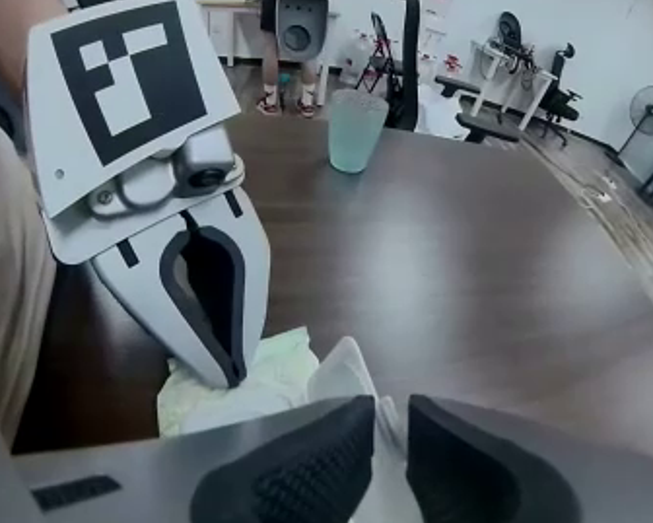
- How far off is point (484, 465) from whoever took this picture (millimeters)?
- 58 millimeters or so.
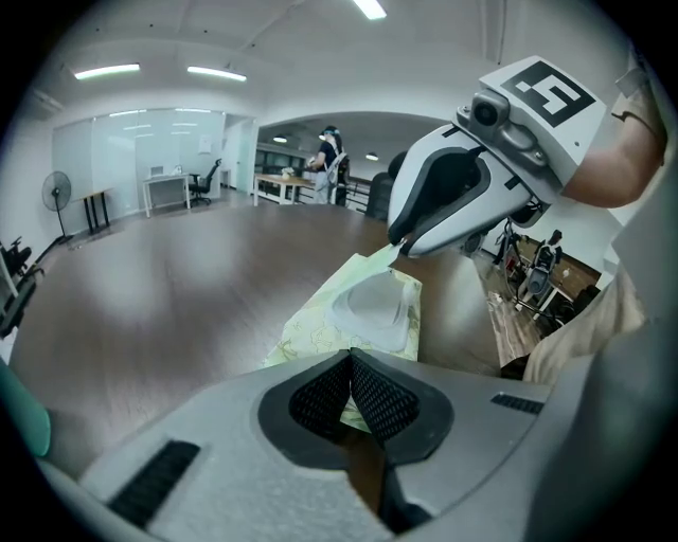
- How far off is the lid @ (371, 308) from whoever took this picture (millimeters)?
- 137 millimeters or so.
